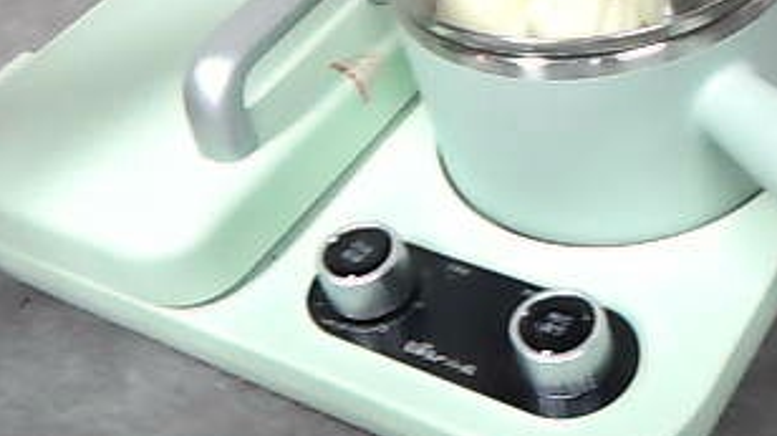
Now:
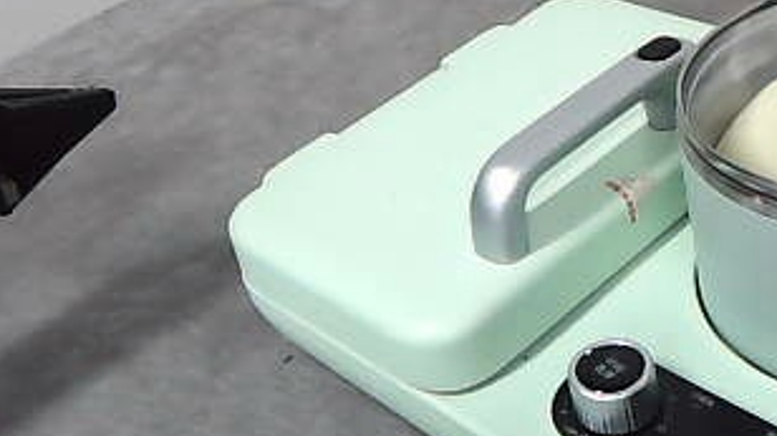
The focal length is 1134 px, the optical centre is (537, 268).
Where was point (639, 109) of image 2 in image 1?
out of view
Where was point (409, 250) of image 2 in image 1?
[130, 164]
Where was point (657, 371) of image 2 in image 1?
[406, 248]
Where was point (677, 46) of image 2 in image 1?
out of view
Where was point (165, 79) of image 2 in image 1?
out of view
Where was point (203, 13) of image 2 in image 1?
out of view
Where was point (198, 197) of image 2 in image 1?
out of view
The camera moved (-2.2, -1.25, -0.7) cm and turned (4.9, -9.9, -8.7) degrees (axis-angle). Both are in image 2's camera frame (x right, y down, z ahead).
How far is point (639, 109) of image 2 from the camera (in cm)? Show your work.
Same point in image 1: out of view, so can't triangulate
Estimated depth ~ 50.6 cm
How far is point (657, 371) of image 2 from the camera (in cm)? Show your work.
Same point in image 1: (406, 248)
Lens distortion: small
Corrected for the turn = (406, 248) rotated by (-4.9, 9.9, 8.7) degrees = (599, 340)
Parallax in x = 599 - 657 = -58 px
Pixels from centre = 599 - 537 = 62 px
Depth = (focal length * move right - pixels from centre * move ahead) / parallax = (1134 * (-2.2) - 62 * (-0.7)) / (-58) = (-2494.8 - (-43.4)) / (-58) = -2451.4 / (-58) = 42.3 cm
